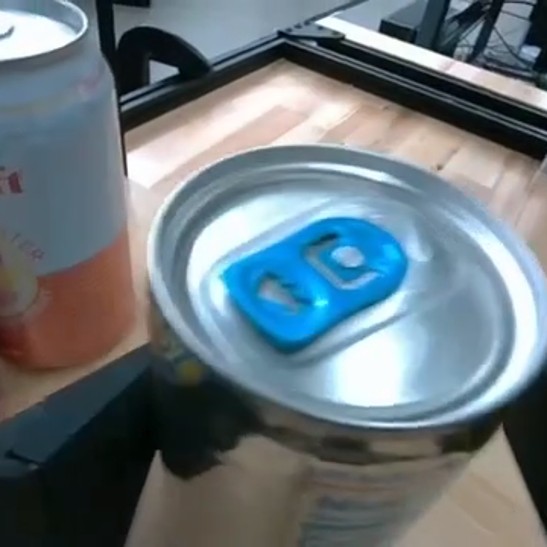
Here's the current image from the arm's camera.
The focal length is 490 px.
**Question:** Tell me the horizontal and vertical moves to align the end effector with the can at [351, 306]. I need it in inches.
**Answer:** right by 0.1in, up by 1.0in

